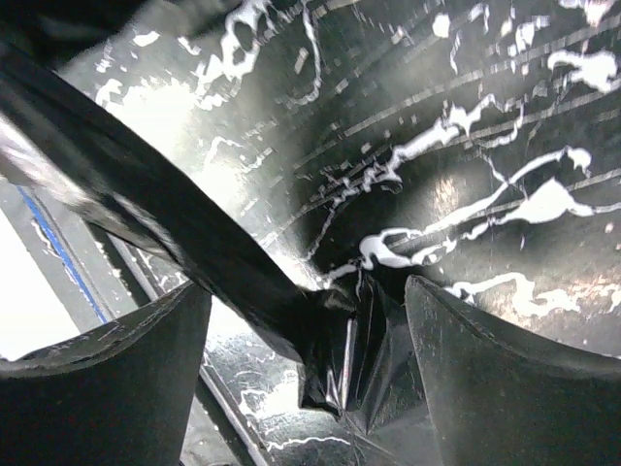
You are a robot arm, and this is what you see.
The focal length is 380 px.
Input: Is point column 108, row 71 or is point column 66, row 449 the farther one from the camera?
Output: point column 108, row 71
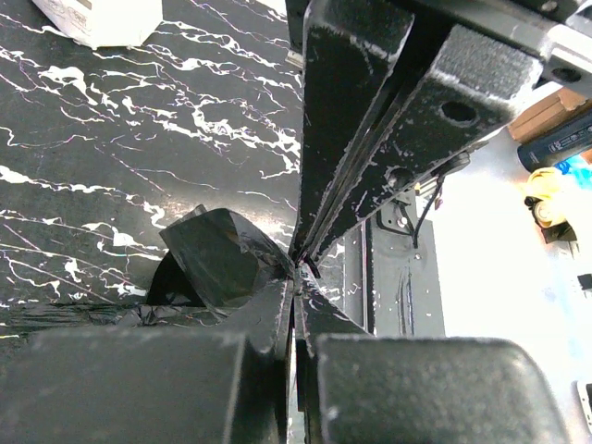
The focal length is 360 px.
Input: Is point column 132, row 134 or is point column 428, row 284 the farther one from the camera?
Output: point column 428, row 284
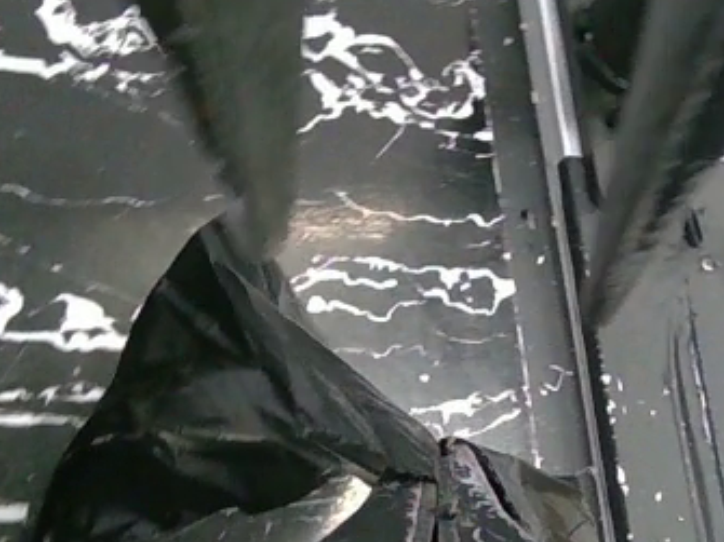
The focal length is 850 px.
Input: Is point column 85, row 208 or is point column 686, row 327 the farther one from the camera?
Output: point column 686, row 327
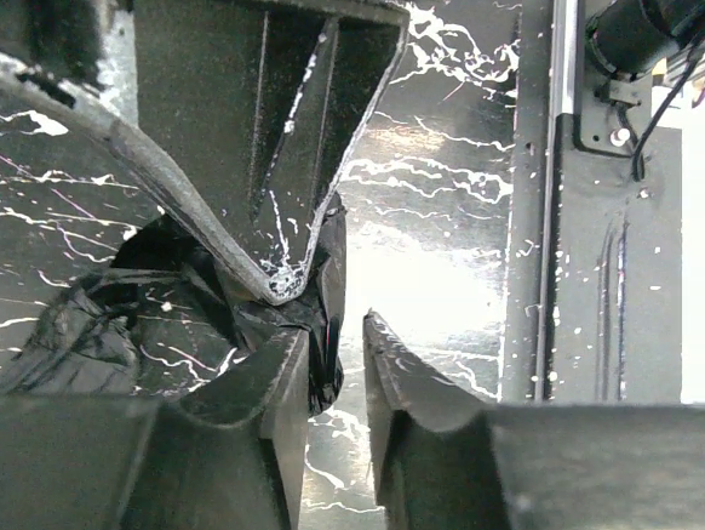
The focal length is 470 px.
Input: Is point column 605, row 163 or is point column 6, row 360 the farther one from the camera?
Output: point column 605, row 163
